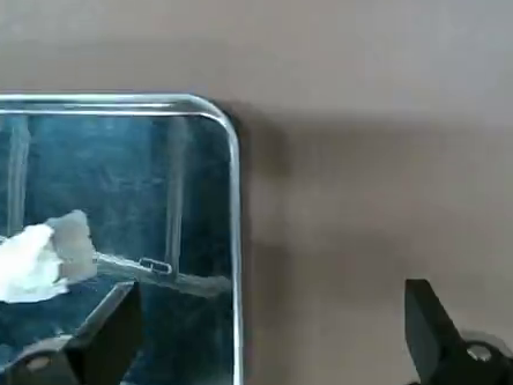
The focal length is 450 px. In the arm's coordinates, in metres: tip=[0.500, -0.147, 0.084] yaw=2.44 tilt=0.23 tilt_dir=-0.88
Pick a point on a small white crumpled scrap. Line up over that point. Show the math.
Small white crumpled scrap: at (37, 259)
Spot straight below the gripper: (320, 221)
Gap right in the image: about -0.166 m
Gap up in the image: about -0.030 m
Image right, in the arm's axes = (cos(yaw), sin(yaw)) = (cos(2.44), sin(2.44)) = (-0.764, 0.645)
Image up, in the arm's axes = (-sin(yaw), cos(yaw)) = (-0.645, -0.764)
Move = gap right * image right + gap up * image up = -0.166 * (-0.764, 0.645) + (-0.030) * (-0.645, -0.764) = (0.146, -0.084) m
Goal = tip + move = (0.500, -0.147) + (0.146, -0.084) = (0.646, -0.231) m
Length of the move = sqrt(0.146^2 + (-0.084)^2) = 0.168 m
Already lined up (within 0.02 m)? 0.168 >= 0.02, so no
